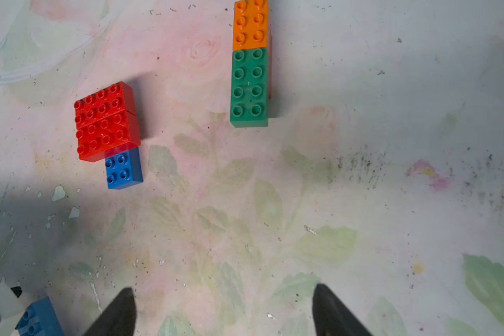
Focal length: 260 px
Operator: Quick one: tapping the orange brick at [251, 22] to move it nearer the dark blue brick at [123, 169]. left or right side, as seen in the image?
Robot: right
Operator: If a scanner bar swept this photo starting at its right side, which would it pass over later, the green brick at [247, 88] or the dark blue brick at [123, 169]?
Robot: the dark blue brick
